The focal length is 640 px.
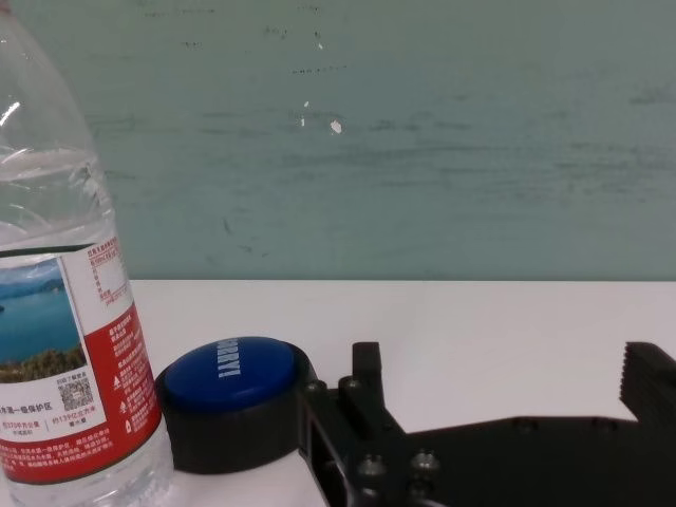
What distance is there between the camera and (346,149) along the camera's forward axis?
486 millimetres

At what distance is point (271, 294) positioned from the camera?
0.509 metres

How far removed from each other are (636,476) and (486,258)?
0.391 metres

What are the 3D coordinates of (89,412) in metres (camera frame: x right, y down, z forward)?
(-0.094, 0.055, 0.235)

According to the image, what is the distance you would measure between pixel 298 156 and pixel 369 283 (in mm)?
114

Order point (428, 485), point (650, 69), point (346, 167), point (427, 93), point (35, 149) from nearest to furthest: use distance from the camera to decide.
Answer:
point (428, 485), point (35, 149), point (650, 69), point (427, 93), point (346, 167)

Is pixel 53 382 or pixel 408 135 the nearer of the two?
pixel 53 382

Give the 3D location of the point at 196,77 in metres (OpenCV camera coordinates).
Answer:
(-0.117, -0.144, 0.500)

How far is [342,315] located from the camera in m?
0.454

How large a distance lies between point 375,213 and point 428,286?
0.229ft

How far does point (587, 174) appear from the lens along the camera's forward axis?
446 mm

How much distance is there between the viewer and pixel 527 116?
1.455 feet

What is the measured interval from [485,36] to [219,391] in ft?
0.969

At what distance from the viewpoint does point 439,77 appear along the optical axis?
0.451m

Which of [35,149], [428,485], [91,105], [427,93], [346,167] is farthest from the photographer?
[91,105]

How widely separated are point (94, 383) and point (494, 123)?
0.324 metres

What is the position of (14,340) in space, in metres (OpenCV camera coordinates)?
(-0.113, 0.027, 0.219)

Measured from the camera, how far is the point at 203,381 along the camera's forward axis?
30.1 cm

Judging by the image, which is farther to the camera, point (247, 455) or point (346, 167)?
point (346, 167)

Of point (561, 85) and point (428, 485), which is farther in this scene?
point (561, 85)

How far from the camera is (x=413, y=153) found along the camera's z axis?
47.4 cm

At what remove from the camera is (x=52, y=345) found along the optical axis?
0.223m

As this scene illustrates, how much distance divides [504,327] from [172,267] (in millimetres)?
302
